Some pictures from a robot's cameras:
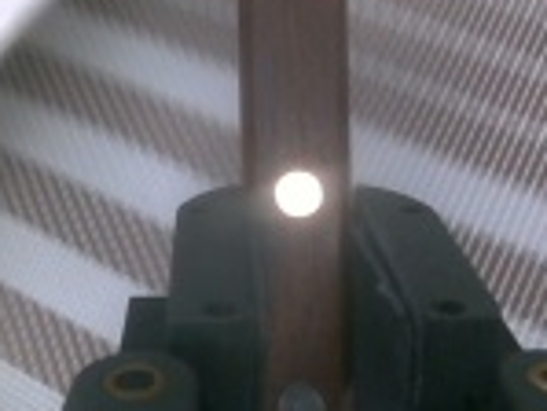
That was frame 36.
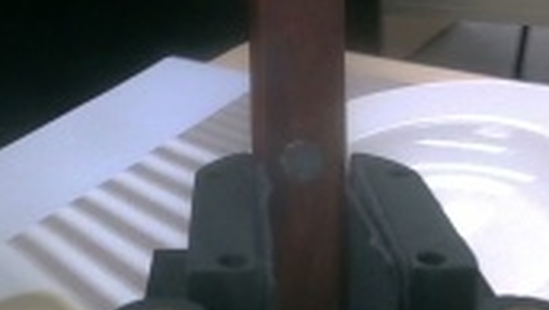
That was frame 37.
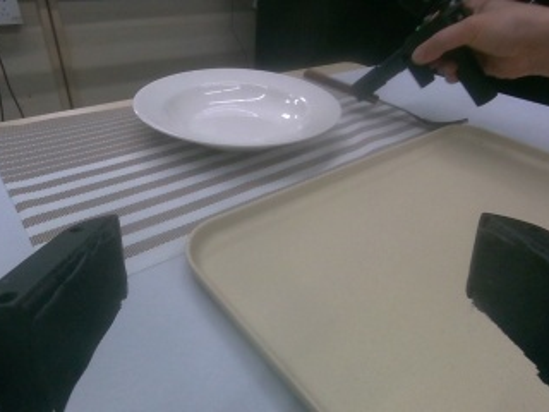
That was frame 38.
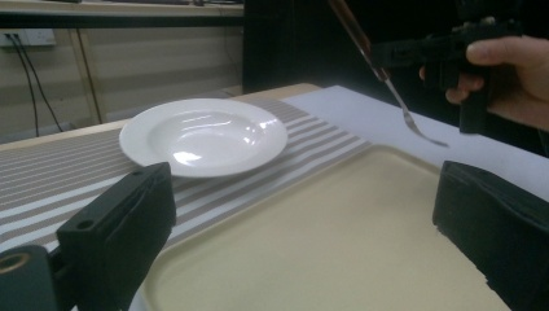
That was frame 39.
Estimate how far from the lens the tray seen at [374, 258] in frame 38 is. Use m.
0.255 m
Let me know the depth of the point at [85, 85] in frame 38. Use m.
1.410 m
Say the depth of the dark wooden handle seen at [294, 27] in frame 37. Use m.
0.091 m
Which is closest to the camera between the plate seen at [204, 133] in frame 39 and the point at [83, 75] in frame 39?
the plate seen at [204, 133] in frame 39
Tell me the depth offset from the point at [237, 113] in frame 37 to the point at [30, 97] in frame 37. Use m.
0.322 m
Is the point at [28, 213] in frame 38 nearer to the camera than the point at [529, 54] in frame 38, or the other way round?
the point at [28, 213] in frame 38
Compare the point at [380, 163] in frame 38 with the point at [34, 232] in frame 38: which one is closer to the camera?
the point at [34, 232] in frame 38
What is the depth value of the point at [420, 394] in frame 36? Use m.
0.070 m
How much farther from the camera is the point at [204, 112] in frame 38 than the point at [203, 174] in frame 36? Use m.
0.277 m
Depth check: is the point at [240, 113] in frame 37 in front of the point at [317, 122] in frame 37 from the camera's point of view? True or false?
false
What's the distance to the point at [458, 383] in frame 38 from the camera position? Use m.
0.185 m
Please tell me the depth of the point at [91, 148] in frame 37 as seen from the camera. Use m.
0.507 m
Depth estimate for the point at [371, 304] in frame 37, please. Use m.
0.079 m
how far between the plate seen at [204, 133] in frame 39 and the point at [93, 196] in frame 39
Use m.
0.171 m
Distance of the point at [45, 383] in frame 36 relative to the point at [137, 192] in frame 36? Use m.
0.037 m
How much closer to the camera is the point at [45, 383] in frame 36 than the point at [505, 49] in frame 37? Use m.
1.610 m
